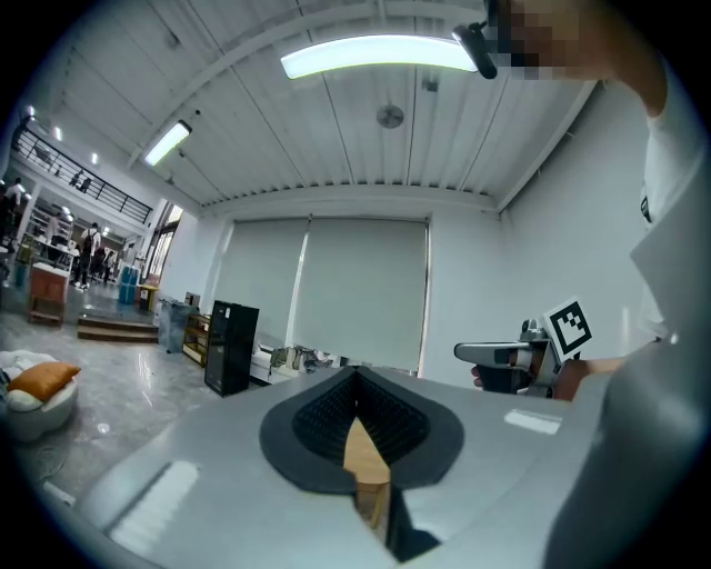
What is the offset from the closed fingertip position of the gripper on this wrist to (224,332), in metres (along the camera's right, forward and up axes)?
(-1.420, 1.411, -0.498)

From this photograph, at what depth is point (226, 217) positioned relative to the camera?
2.790 meters

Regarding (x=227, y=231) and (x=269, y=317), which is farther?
(x=227, y=231)

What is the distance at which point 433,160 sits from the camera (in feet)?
5.186

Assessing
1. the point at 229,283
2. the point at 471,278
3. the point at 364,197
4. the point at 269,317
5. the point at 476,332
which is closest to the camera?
the point at 476,332

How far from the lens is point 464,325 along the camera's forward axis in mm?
1630

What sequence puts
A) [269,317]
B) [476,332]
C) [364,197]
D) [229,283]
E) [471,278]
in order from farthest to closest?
[229,283] → [269,317] → [364,197] → [471,278] → [476,332]

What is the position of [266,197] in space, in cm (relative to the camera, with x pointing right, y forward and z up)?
(-152.2, 251.0, 147.0)

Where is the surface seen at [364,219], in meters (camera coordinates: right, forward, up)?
(0.154, 2.380, 0.931)

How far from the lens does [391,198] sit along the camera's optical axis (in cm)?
206.9

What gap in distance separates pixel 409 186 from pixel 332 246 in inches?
54.03

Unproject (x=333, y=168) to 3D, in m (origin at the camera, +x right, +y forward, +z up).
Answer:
(-0.272, 1.950, 1.505)

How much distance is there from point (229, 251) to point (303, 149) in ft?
7.840

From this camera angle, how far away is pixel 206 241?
9.068ft

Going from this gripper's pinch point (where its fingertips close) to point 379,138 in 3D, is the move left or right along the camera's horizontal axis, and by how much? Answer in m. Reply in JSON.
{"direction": "right", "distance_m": 0.255}

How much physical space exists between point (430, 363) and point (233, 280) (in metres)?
3.277

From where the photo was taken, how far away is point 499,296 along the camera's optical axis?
1.615m

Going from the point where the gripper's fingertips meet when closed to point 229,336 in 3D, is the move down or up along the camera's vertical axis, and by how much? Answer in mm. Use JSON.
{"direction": "down", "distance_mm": 528}

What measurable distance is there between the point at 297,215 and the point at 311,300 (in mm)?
1476

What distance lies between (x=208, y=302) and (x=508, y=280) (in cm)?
473.2

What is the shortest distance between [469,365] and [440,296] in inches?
33.15

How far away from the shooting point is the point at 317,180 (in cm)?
220.6

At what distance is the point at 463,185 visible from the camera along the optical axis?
1.794m

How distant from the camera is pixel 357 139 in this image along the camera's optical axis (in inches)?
58.66

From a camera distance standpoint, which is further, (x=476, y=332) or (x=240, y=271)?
(x=240, y=271)

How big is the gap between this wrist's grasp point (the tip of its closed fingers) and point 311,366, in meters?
2.017

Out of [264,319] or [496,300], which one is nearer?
[496,300]
